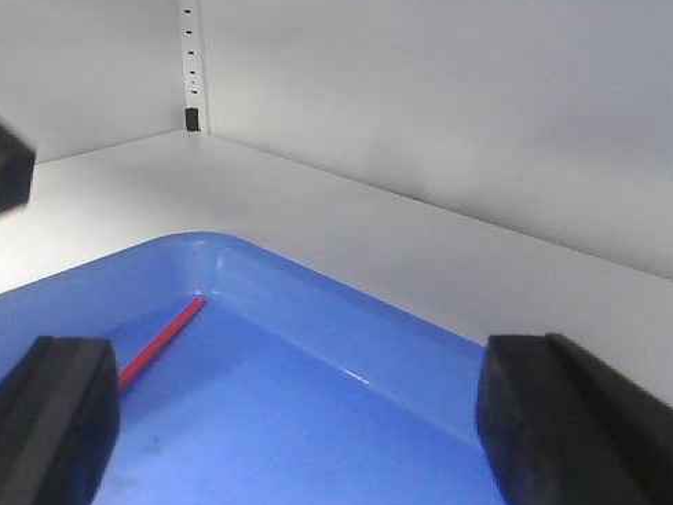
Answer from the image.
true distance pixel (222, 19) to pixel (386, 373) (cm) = 42.3
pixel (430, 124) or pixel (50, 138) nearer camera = pixel (430, 124)
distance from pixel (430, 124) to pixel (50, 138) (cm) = 33.7
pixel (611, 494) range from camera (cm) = 7.8
